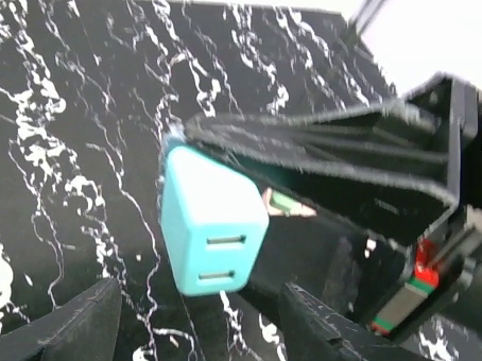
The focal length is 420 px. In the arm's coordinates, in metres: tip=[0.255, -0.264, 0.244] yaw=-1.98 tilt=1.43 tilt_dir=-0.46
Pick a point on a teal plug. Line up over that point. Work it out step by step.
Teal plug: at (209, 224)
Where the gripper would land: (200, 297)
Gap right in the image ~ -0.010 m (measured in the arm's xy plane; from this camera angle, the point appears right of the landing spot)
Gap up in the image ~ 0.005 m
Image right, in the arm's axes = (cos(yaw), sin(yaw)) = (cos(-1.98), sin(-1.98)) = (-0.398, -0.917)
Image up, in the arm's axes = (-sin(yaw), cos(yaw)) = (0.917, -0.398)
Move = gap right * image right + gap up * image up = -0.010 * (-0.398, -0.917) + 0.005 * (0.917, -0.398) = (0.009, 0.007) m
Target = tip + move = (0.255, -0.264) + (0.009, 0.007) = (0.264, -0.257) m
Length of the move = sqrt(0.009**2 + 0.007**2) = 0.011 m
Lined up before moving (within 0.02 m)? 0.011 < 0.02, so yes
